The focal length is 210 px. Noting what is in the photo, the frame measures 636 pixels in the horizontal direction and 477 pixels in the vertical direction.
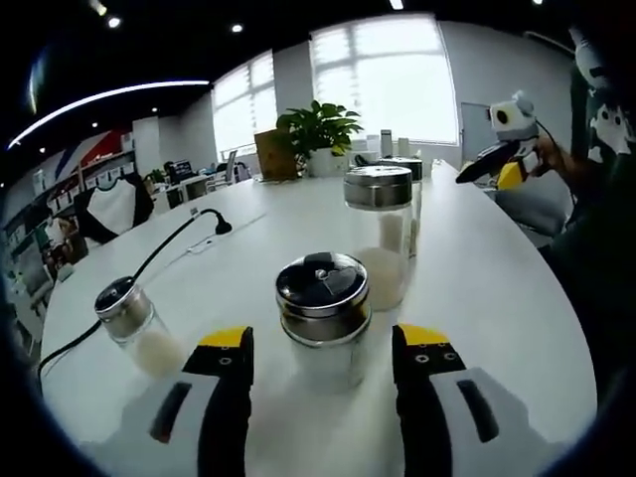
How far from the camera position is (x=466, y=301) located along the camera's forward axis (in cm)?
16.7

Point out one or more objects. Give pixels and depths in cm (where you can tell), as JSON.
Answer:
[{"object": "smooth white table", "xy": [477, 298], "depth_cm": 16.6}, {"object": "clear glass seasoning bottle", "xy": [322, 332]}]

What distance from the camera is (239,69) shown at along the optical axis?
8.526 feet

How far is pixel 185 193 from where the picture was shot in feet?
10.329

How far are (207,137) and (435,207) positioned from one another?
4.661 metres

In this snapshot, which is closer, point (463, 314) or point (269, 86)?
point (463, 314)

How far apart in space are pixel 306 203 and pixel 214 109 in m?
4.242

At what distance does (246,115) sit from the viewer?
297.2cm

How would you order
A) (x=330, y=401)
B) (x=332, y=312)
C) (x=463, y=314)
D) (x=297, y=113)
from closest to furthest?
1. (x=332, y=312)
2. (x=330, y=401)
3. (x=463, y=314)
4. (x=297, y=113)

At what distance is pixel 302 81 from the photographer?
2.261 metres

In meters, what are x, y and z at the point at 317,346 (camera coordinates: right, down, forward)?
(-0.003, 0.048, 0.083)

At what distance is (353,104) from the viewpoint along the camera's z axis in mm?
2187

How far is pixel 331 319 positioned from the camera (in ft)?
0.254

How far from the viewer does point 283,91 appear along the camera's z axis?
2436 mm

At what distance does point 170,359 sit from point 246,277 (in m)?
0.149

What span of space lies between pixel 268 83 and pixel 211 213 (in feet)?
10.066

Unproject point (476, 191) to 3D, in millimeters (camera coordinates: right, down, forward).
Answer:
(505, -149, 549)

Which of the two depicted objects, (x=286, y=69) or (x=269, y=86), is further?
(x=269, y=86)
